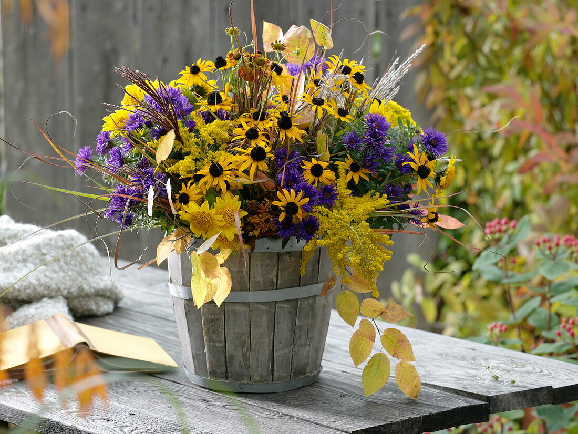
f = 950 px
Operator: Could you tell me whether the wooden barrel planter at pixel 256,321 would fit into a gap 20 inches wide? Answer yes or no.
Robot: yes
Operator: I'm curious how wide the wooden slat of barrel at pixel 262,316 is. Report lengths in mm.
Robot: Maybe 35 millimeters.
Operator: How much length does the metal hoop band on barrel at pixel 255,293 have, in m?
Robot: Roughly 0.225 meters at its longest.
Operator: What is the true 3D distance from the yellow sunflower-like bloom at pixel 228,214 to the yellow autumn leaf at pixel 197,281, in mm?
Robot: My estimate is 104 millimeters.
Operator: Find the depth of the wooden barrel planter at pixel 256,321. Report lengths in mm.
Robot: Roughly 1442 millimeters from the viewpoint.
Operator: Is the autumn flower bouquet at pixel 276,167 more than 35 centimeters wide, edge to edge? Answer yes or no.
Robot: yes
